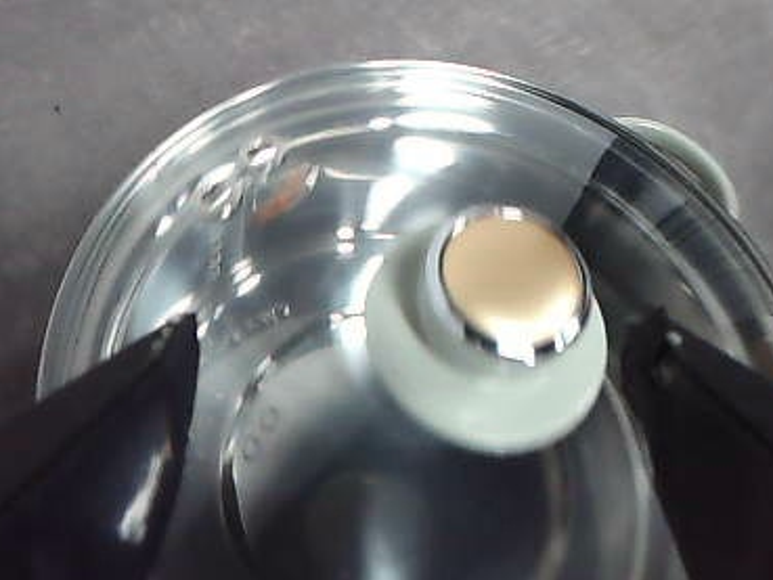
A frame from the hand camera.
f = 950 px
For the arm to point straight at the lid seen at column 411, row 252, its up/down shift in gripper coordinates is 2.0 inches down.
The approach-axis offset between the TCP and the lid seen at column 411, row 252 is 5.1 inches.
